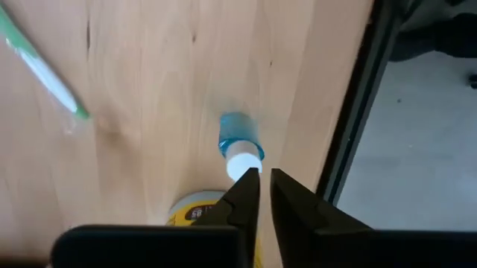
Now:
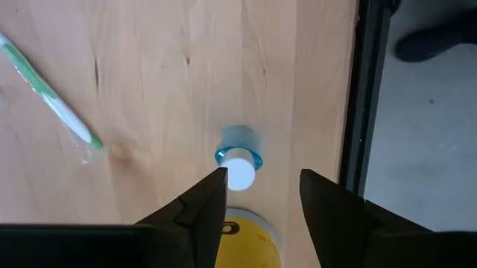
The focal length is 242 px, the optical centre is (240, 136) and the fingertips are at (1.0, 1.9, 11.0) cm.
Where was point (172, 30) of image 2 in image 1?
[181, 2]
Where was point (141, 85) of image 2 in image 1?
[139, 56]
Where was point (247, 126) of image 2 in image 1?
[246, 115]
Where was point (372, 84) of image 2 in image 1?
[370, 88]
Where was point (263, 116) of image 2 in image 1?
[263, 107]
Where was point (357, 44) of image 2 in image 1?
[363, 47]
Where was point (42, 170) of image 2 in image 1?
[14, 133]
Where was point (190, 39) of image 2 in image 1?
[200, 15]
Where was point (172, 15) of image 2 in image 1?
out of view
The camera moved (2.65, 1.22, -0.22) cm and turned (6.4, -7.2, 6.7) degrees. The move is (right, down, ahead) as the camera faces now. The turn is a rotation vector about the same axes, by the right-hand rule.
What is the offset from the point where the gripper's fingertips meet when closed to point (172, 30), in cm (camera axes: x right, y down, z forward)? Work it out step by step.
Match in image 1: (181, 2)
Lens distortion: small
Corrected for the turn = (181, 2) rotated by (-6.4, 7.2, -6.7) degrees = (202, 44)
Parallax in x = 202 - 172 = 30 px
Pixels from centre = 202 - 240 = -38 px
Depth = (focal length * move right - pixels from centre * move ahead) / parallax = (242 * 2.65 - (-38) * (-0.22)) / 30 = (641.3 - 8.36) / 30 = 632.94 / 30 = 21.1 cm
Right of the camera ~ -6.0 cm
Down from the camera ~ -9.4 cm
Offset = (right, down, depth) - fingertips = (-6.0, -9.4, 21.1) - (1.0, 1.9, 11.0) = (-7.0, -11.3, 10.1) cm
Between the fingers? no
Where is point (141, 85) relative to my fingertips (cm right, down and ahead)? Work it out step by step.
Match in image 1: (139, 56)
Lens distortion: small
Corrected for the turn = (139, 56) rotated by (-6.4, 7.2, -6.7) degrees = (169, 97)
Parallax in x = 169 - 141 = 28 px
Pixels from centre = 169 - 240 = -71 px
Depth = (focal length * move right - pixels from centre * move ahead) / parallax = (242 * 2.65 - (-71) * (-0.22)) / 28 = (641.3 - 15.62) / 28 = 625.68 / 28 = 22.3 cm
Right of the camera = (x - centre x) * depth / focal length = (141 - 240) * 22.3 / 242 = -9.1 cm
Down from the camera = (y - centre y) * depth / focal length = (85 - 136) * 22.3 / 242 = -4.7 cm
Offset = (right, down, depth) - fingertips = (-9.1, -4.7, 22.3) - (1.0, 1.9, 11.0) = (-10.1, -6.6, 11.3) cm
Between the fingers? no
